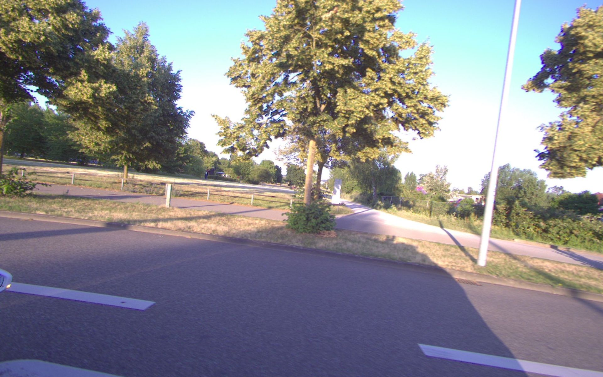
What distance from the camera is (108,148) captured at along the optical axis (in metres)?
18.6

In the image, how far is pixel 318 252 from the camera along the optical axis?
7652mm

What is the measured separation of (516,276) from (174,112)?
57.1ft

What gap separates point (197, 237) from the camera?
25.7 feet

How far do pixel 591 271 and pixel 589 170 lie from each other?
129 inches

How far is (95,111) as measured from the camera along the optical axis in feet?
35.3

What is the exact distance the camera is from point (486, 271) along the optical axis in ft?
25.4

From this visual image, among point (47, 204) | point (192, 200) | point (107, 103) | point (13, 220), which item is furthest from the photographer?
point (192, 200)

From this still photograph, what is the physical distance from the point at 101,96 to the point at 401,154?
993cm

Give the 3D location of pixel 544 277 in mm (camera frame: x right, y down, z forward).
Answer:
(6269, 2010, 8048)

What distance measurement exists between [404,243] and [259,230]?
5.07 m

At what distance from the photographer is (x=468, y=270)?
24.7 feet

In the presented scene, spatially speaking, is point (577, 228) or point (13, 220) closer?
point (13, 220)

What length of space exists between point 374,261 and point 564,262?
8543mm

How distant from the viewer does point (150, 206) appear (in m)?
12.2

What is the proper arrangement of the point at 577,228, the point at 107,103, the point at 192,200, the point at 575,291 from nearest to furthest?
the point at 575,291 < the point at 107,103 < the point at 192,200 < the point at 577,228

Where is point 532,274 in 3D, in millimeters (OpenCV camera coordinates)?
(6035, 1970, 8158)

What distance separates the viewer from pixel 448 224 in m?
19.3

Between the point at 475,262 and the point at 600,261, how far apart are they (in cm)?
796

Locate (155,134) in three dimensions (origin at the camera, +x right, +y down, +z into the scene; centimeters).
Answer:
(-830, -341, 1750)

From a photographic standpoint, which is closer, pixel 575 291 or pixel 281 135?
pixel 575 291

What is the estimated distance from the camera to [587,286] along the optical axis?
24.4 ft

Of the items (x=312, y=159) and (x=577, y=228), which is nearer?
(x=312, y=159)
